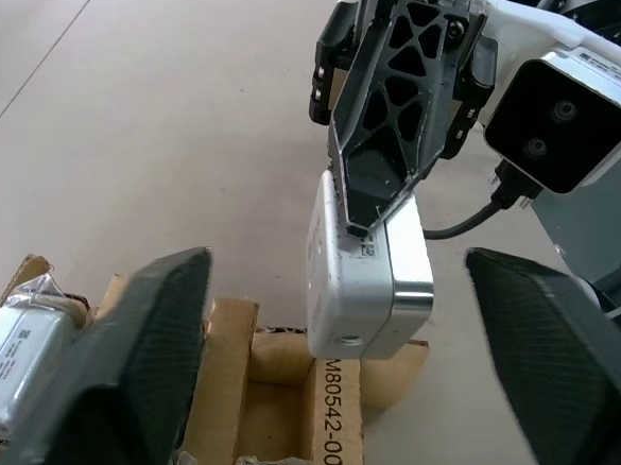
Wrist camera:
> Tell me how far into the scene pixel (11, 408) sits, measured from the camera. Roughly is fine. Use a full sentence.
Judging by eye, pixel (11, 408) is 121 mm from the camera.
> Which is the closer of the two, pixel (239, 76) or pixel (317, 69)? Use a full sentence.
For pixel (239, 76) versus pixel (317, 69), closer to the camera is pixel (317, 69).
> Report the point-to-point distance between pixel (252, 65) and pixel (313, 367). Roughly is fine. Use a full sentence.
Between pixel (252, 65) and pixel (313, 367), the distance is 298 mm.
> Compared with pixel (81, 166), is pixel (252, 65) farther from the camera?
yes
